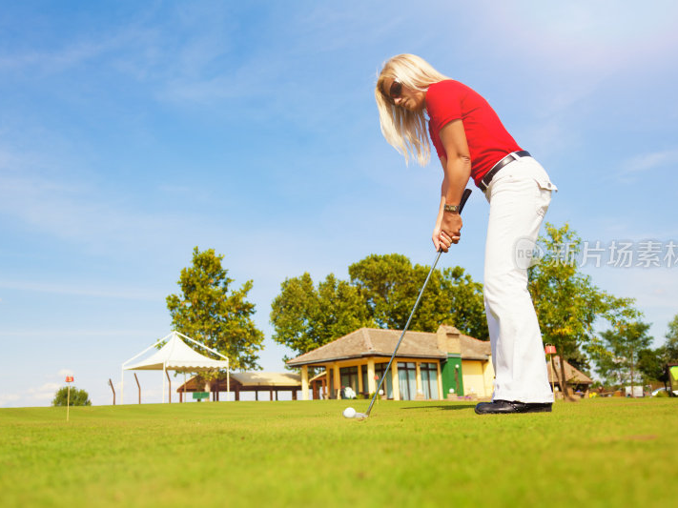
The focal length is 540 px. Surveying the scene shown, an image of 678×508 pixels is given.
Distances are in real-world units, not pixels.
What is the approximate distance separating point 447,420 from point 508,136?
246 cm

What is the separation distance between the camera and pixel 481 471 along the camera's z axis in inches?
56.2

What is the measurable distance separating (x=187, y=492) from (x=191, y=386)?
169 ft

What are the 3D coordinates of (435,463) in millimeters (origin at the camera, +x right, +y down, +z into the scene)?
(284, 618, 1582)

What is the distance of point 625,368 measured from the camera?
68080 mm

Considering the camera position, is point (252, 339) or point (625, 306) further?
point (252, 339)

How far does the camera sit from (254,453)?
6.57ft

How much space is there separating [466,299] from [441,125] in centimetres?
4164

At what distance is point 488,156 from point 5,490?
12.8 ft

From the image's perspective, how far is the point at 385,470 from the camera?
1.51 m

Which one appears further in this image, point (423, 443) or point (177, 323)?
point (177, 323)

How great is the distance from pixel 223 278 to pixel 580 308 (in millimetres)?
24375

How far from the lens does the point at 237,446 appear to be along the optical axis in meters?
2.25

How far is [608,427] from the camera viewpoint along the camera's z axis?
2416mm

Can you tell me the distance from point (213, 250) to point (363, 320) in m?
13.0

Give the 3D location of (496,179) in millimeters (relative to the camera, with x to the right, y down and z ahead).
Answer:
(1260, -595, 4294)

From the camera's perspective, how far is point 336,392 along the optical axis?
35286 millimetres

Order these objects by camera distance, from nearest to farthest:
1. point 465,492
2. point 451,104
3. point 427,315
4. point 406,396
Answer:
point 465,492 < point 451,104 < point 406,396 < point 427,315

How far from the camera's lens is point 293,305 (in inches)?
1785

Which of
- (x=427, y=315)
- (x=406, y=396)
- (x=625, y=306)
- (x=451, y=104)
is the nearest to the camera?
(x=451, y=104)

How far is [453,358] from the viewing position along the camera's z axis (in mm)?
36630

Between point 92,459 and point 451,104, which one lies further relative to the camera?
point 451,104

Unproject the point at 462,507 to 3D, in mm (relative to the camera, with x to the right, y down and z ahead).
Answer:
(249, 513, 1085)
